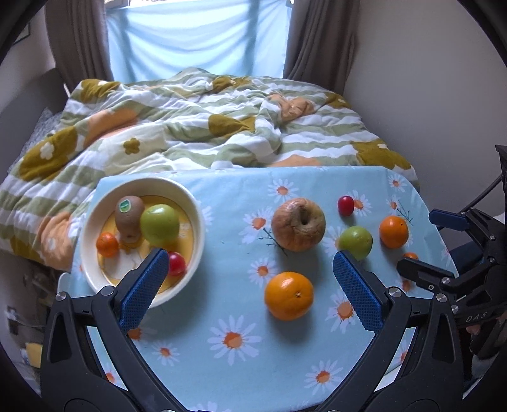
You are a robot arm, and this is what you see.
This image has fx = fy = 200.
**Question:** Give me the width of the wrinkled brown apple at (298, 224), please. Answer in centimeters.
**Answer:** 6.9 cm

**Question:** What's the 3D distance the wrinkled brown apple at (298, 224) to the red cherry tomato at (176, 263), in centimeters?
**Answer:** 15.4 cm

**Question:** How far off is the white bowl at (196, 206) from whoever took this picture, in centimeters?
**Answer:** 25.5 cm

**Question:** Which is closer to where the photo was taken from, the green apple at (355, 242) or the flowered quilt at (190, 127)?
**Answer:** The green apple

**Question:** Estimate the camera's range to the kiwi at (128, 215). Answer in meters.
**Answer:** 0.229 m

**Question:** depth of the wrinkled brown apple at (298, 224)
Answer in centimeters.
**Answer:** 22.8 cm

